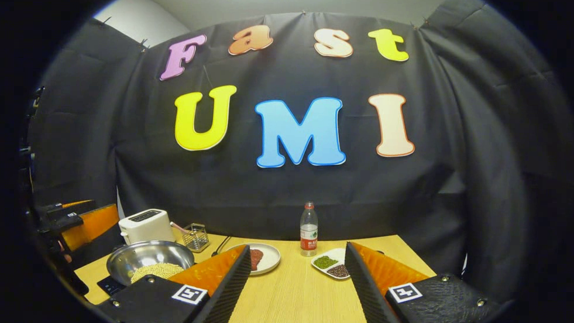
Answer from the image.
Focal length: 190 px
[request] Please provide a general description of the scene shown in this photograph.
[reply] A light wooden table stands before a black fabric backdrop decorated with large colourful letters reading "Fast UMI". On the table are a white toaster, a metal bowl, a small wire rack, a bottle and plates of food-like items. The two fingers of a gripper extend into view from the bottom of the frame.
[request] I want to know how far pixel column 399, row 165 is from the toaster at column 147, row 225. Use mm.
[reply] 976
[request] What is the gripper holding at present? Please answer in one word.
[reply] Nothing
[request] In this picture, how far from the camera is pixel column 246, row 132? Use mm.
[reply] 743
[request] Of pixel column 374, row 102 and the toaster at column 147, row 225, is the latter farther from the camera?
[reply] no
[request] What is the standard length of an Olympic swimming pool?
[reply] An Olympic swimming pool is 50 metres long.
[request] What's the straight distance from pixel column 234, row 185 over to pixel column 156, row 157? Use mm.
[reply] 466
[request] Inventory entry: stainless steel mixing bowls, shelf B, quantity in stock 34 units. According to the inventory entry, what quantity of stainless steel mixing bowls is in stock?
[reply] The quantity in stock is 34 units.
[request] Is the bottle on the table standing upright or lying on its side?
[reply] Standing upright
